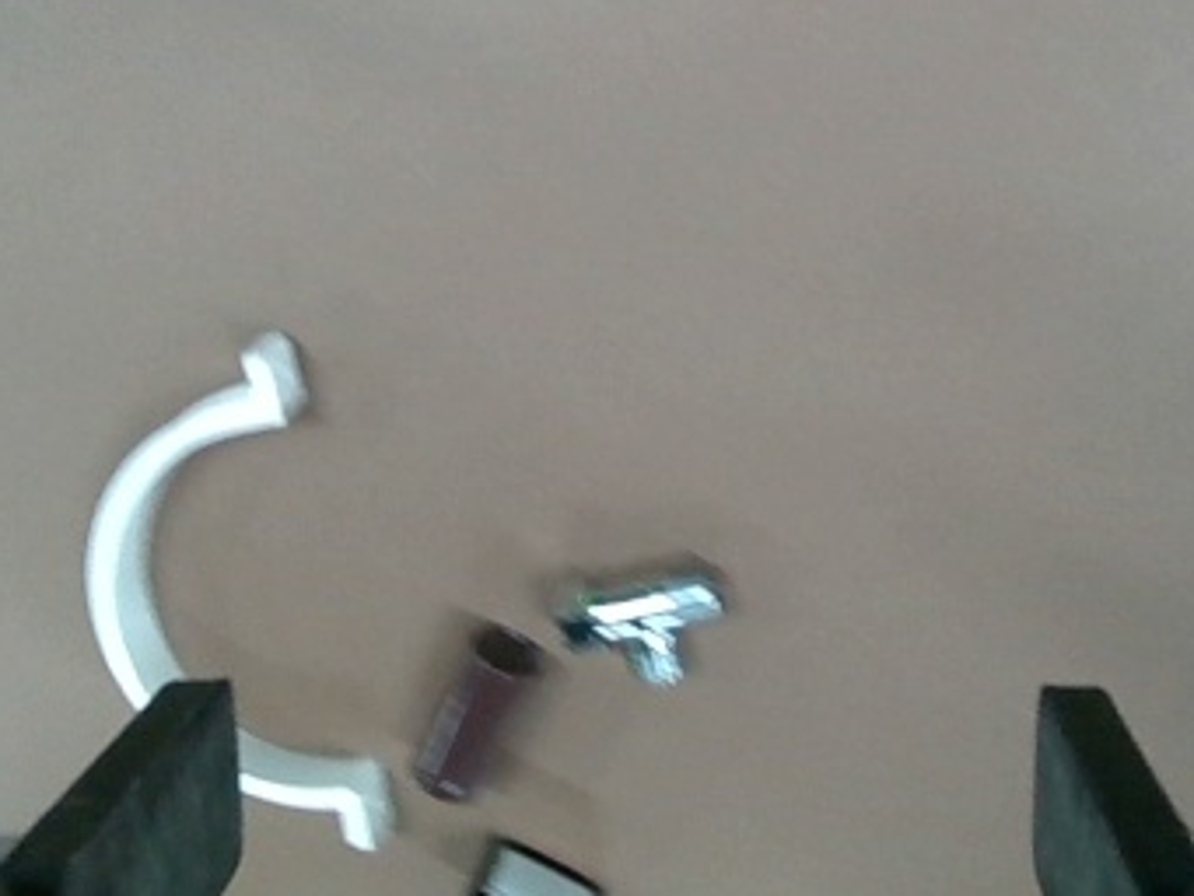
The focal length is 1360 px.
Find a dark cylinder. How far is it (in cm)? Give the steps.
Pixel: (467, 733)
Endpoints: (435, 796), (517, 633)
Size in the image = √((517 - 435)² + (796 - 633)²) = 182 px
True size ≈ 6.7 cm
Distance = focal length · true size / size in the image = 1360 · 6.7 / 182 = 50.1 cm
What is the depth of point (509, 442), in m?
0.509
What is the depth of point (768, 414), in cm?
49.6
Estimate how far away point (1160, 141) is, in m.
0.465
